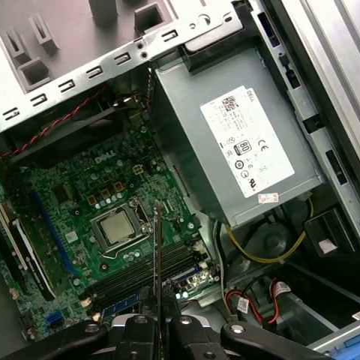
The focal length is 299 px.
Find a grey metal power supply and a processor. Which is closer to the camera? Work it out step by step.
Grey metal power supply: pixel (237, 135), depth ~ 22.4 cm
Processor: pixel (118, 229), depth ~ 36.1 cm
Depths: 22.4 < 36.1
Closer: grey metal power supply
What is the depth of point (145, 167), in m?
0.366
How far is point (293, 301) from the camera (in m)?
0.294
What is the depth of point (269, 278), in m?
0.364
